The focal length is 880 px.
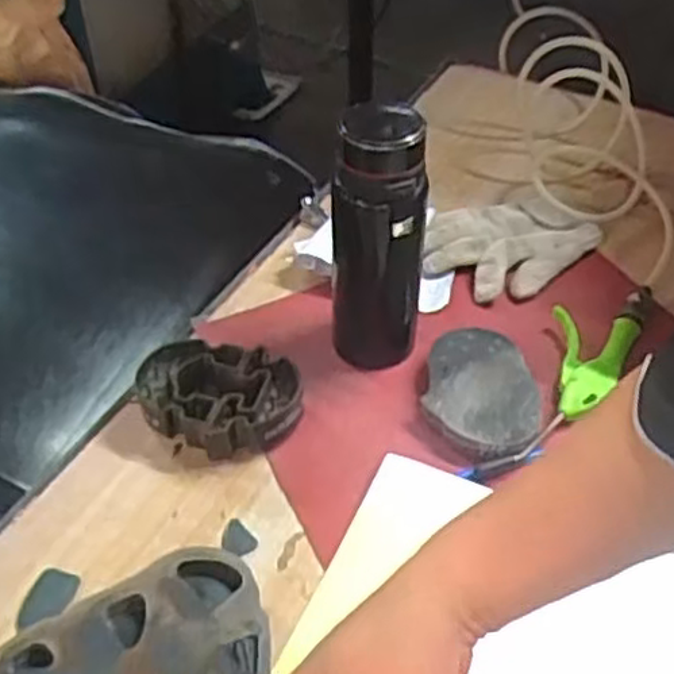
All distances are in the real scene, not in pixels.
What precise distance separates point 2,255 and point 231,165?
335 millimetres

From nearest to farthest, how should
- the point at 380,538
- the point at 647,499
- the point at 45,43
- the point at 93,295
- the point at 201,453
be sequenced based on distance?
the point at 647,499
the point at 380,538
the point at 201,453
the point at 93,295
the point at 45,43

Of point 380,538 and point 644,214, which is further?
point 644,214

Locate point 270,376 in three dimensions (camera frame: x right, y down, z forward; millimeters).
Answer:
(-52, 32, 717)

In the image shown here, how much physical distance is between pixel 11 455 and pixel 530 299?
0.527 meters

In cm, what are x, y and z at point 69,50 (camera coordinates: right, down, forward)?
(-51.8, -55.9, 177.9)

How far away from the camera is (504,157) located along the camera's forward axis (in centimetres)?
102.7

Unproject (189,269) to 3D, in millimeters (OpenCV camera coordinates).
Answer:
(-187, -86, 1153)

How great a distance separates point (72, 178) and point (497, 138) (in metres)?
0.552

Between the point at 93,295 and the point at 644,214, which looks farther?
the point at 93,295

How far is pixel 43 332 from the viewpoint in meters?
1.005

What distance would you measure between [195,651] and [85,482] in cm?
19.1

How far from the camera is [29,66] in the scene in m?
1.684

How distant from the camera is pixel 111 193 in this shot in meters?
1.169

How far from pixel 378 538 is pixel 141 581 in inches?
6.48

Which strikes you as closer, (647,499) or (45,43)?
(647,499)

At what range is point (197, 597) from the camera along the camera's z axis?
23.49 inches

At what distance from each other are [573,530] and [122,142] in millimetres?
1010

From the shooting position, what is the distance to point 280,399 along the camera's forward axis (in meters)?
0.709

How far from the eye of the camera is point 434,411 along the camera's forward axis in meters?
0.711

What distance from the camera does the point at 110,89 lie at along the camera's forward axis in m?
2.279

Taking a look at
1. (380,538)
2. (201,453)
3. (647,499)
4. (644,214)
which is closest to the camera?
(647,499)

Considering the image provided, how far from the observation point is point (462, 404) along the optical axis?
2.334 feet
